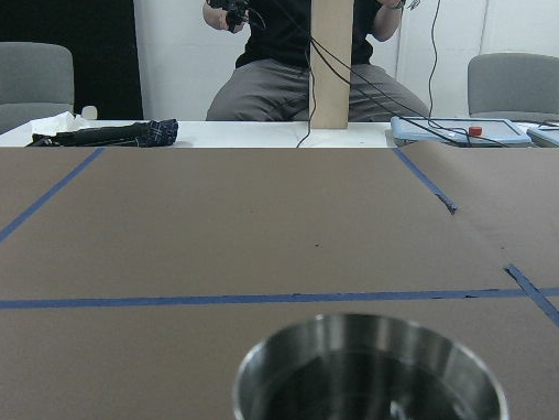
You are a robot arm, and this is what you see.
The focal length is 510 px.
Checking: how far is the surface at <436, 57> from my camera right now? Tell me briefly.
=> The surface at <436, 57> sits 2.559 m from the camera.
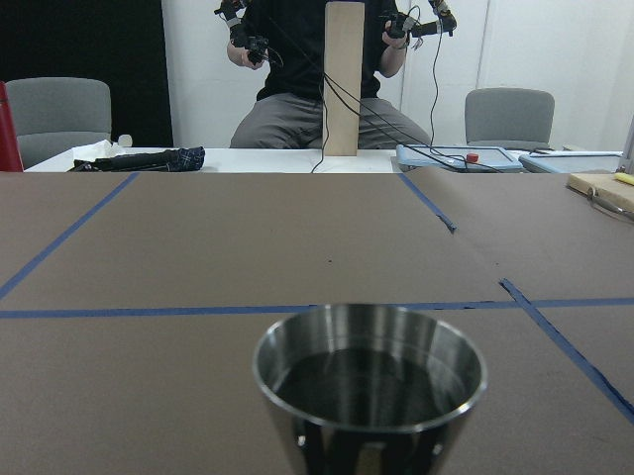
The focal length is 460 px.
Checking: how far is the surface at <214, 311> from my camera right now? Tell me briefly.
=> The surface at <214, 311> sits 0.343 m from the camera.
